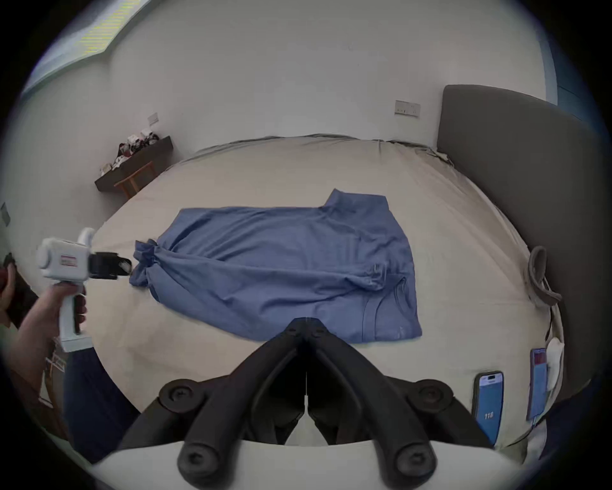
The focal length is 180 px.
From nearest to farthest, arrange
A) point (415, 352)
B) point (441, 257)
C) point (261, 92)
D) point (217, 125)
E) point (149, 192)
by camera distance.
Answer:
point (415, 352)
point (441, 257)
point (149, 192)
point (261, 92)
point (217, 125)

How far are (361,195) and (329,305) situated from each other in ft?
1.16

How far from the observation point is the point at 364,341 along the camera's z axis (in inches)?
8.91

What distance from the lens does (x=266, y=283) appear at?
0.31 meters

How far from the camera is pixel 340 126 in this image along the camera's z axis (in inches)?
41.53

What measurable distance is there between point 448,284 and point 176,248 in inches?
24.57

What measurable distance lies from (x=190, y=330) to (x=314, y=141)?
1.13 meters

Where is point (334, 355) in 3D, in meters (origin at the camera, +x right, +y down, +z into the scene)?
(0.013, 0.049, 0.070)

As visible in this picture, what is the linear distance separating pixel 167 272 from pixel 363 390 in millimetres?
442

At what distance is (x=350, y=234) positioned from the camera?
1.275ft

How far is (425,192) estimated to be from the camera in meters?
0.51

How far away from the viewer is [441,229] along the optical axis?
0.38 meters

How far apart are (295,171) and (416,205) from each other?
45.0 cm

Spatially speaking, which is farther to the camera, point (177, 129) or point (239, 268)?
point (177, 129)

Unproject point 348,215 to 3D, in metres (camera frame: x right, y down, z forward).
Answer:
(0.104, -0.074, 0.433)

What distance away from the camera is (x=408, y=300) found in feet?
0.87

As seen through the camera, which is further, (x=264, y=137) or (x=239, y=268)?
(x=264, y=137)

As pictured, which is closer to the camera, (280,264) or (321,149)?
(280,264)

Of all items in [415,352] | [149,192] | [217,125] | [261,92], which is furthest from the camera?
[217,125]

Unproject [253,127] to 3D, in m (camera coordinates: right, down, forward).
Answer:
(-0.394, -0.887, 1.146)

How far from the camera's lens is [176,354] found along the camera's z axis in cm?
21.2

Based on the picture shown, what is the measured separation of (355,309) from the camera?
264 mm

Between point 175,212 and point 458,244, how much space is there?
86.6 centimetres
